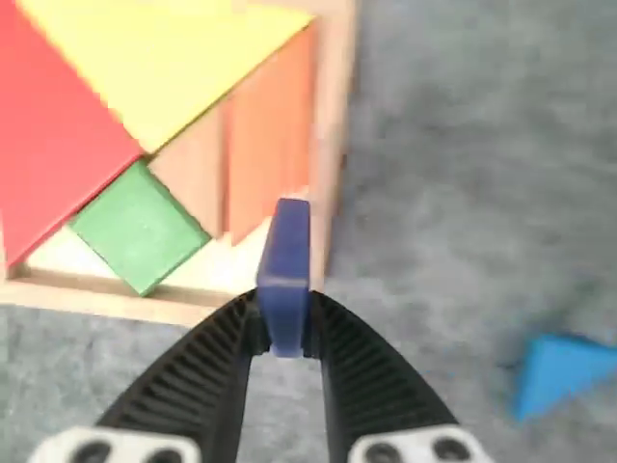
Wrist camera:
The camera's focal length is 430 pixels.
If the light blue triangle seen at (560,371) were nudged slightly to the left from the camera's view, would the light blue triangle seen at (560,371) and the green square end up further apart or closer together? closer together
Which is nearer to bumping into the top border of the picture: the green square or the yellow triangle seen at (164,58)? the yellow triangle
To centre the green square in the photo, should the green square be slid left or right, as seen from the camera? right
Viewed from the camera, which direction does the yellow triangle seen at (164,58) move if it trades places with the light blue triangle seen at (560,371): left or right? right
